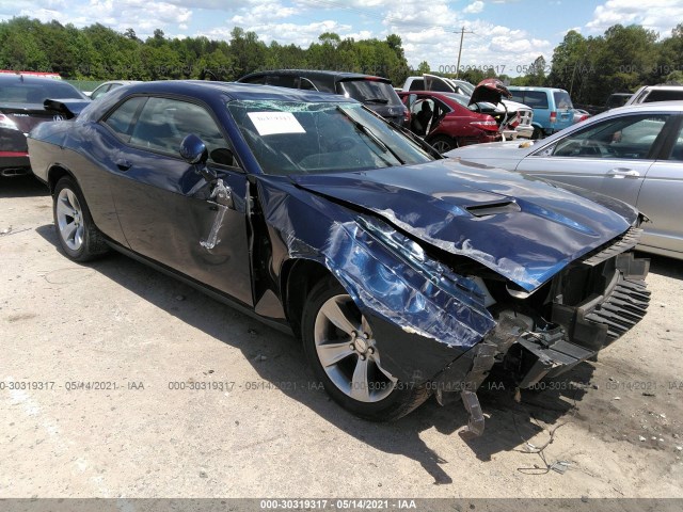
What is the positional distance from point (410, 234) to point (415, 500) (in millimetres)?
1207

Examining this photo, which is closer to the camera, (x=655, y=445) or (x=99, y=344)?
(x=655, y=445)

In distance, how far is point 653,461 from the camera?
2570mm

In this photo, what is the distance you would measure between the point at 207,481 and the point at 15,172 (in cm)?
652

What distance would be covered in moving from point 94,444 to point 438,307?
183 cm

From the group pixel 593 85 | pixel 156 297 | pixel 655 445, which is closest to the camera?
pixel 655 445

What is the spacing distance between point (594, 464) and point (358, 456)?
117 centimetres

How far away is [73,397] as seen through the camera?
9.55ft

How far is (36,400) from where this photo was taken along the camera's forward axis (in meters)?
2.88

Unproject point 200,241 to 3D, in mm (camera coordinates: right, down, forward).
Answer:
(-917, -93, 3318)

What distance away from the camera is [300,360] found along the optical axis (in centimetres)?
338

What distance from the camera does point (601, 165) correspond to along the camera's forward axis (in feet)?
16.8

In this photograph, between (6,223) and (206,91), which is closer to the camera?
(206,91)

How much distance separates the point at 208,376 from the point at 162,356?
41 centimetres

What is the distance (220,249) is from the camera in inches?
126

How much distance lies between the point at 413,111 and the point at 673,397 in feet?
31.1

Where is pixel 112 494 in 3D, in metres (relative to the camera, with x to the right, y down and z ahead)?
(-1.01, 1.05, 2.25)

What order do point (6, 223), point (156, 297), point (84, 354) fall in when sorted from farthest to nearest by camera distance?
point (6, 223)
point (156, 297)
point (84, 354)

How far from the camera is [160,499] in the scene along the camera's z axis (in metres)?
2.23

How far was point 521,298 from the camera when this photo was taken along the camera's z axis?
7.50ft

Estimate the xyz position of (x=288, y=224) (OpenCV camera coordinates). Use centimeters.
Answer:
(-28, -17, 274)

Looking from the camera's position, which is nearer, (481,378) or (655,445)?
(481,378)

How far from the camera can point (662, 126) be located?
4.91 meters
